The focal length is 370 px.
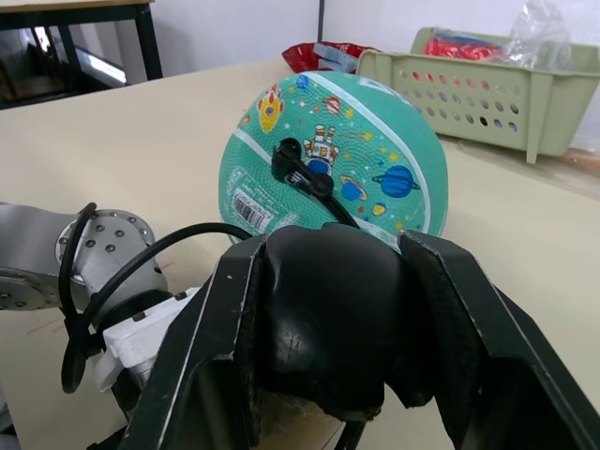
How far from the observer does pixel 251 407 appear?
61 mm

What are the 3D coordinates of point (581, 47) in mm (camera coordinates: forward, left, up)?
(508, -391, 241)

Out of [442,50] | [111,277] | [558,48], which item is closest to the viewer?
[111,277]

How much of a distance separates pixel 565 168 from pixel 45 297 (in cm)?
57.3

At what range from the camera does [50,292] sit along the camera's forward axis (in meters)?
0.22

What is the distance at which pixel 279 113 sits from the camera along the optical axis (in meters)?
0.24

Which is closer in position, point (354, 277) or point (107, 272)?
point (354, 277)

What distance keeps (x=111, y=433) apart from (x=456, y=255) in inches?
9.05

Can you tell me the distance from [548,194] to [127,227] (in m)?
0.45

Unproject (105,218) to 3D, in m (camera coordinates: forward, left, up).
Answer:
(0.235, 0.126, 0.001)

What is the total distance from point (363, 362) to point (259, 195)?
17.5 cm

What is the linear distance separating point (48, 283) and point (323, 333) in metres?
0.22

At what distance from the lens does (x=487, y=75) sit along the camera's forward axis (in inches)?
18.35

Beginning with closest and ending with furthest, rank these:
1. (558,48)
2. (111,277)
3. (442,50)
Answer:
(111,277)
(558,48)
(442,50)

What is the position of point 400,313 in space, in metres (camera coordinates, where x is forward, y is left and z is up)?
(0.071, -0.019, -0.018)

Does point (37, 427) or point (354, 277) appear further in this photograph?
point (37, 427)

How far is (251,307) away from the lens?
0.220ft

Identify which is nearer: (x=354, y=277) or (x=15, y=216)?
(x=354, y=277)

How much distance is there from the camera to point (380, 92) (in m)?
0.24

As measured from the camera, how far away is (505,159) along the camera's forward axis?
0.49 m

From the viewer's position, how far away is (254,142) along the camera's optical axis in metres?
0.24

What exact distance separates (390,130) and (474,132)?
1.118 ft

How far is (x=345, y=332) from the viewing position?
67 mm
